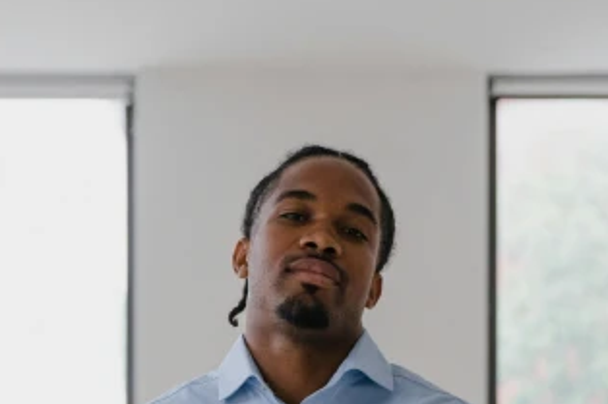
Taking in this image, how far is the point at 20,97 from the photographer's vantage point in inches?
244

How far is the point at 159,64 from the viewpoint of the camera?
19.6 ft

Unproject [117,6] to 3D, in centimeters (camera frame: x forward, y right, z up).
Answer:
(531, -50, 53)

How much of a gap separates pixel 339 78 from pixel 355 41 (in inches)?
15.5

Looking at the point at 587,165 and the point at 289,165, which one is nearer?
the point at 289,165

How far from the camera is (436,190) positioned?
601cm

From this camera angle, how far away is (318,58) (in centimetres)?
588

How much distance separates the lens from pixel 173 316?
594cm

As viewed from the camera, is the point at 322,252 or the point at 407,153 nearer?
the point at 322,252

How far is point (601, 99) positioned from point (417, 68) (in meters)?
0.66

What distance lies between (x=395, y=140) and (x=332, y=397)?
13.5 ft

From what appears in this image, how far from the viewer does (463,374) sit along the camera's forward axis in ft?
19.5

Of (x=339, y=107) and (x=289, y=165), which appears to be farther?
(x=339, y=107)

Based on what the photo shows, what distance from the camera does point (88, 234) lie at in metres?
6.21

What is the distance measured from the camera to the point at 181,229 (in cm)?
597

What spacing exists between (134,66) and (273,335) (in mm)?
4120

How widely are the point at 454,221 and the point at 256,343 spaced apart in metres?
4.06

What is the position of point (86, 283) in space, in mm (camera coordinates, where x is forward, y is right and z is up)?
(6186, -690, -257)

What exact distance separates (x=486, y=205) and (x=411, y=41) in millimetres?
677

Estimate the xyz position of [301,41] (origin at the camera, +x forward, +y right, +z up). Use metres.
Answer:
(5.68, -0.01, 0.46)

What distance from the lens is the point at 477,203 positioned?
6012mm
